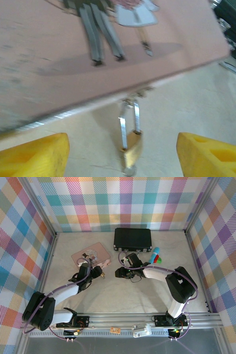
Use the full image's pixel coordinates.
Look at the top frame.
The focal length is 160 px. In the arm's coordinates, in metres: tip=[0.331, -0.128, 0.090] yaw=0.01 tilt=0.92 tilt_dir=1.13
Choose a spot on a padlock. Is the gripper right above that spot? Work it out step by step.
Padlock: pixel (131, 147)
Where the gripper would land: (85, 140)
Offset right in the picture: about 0.033 m
Offset up in the picture: about -0.006 m
Picture right, in the arm's axes = (cos(yaw), sin(yaw)) = (cos(0.01), sin(0.01)) = (1.000, 0.010)
Picture up, in the arm's axes = (-sin(yaw), cos(yaw)) = (-0.010, 1.000)
Move = offset right * picture right + offset up * picture up = 0.033 * (1.000, 0.010) + (-0.006) * (-0.010, 1.000) = (0.033, -0.006) m
Goal = tip + move = (0.331, -0.128) + (0.033, -0.006) = (0.364, -0.134) m
Distance to move = sqrt(0.033^2 + (-0.006)^2) = 0.034 m
Lined up (within 0.02 m)? 0.034 >= 0.02, so no
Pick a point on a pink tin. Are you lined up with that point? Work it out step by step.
Pink tin: pixel (95, 46)
Where the gripper would land: (85, 140)
Offset right in the picture: about -0.026 m (measured in the arm's xy plane; from this camera angle, the point appears right of the landing spot)
Offset up in the picture: about 0.049 m
Picture right, in the arm's axes = (cos(yaw), sin(yaw)) = (cos(0.01), sin(0.01)) = (1.000, 0.010)
Picture up, in the arm's axes = (-sin(yaw), cos(yaw)) = (-0.010, 1.000)
Move = offset right * picture right + offset up * picture up = -0.026 * (1.000, 0.010) + 0.049 * (-0.010, 1.000) = (-0.026, 0.049) m
Goal = tip + move = (0.331, -0.128) + (-0.026, 0.049) = (0.305, -0.079) m
Distance to move = sqrt((-0.026)^2 + 0.049^2) = 0.055 m
Lined up (within 0.02 m)? 0.055 >= 0.02, so no
